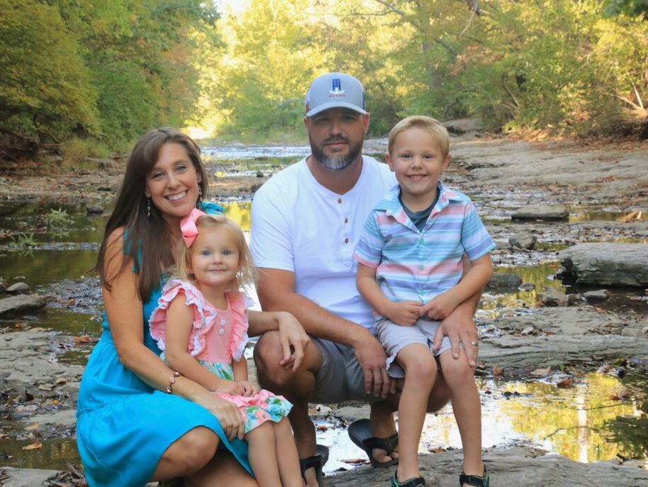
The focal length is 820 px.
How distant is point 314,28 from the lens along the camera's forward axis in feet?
181

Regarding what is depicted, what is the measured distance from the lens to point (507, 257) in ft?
30.4

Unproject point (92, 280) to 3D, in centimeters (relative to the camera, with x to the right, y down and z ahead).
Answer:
(-232, 37, 819)

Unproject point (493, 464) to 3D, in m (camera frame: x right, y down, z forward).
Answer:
(0.71, 0.92, 3.40)

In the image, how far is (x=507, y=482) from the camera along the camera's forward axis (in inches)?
126

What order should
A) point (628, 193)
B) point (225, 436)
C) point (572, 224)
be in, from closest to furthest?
1. point (225, 436)
2. point (572, 224)
3. point (628, 193)

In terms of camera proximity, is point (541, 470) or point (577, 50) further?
point (577, 50)

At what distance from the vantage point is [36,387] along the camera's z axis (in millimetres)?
4857

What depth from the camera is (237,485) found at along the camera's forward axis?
289 centimetres

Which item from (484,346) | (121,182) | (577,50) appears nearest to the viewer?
(121,182)

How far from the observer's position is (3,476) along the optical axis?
136 inches

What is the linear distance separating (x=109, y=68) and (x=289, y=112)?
40.4m

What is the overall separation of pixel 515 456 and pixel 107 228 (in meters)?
1.99

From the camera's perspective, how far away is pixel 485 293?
757cm

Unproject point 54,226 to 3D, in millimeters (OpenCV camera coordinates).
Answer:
(-4049, -252, 12320)

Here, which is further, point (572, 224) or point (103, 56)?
point (103, 56)

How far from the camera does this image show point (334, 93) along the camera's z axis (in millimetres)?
3762

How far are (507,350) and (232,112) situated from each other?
66479 millimetres

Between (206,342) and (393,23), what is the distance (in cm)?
3860

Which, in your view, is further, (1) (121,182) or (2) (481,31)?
(2) (481,31)

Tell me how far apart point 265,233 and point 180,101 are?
108 feet

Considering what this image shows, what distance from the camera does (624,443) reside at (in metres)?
3.94

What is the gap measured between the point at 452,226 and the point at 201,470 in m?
1.45
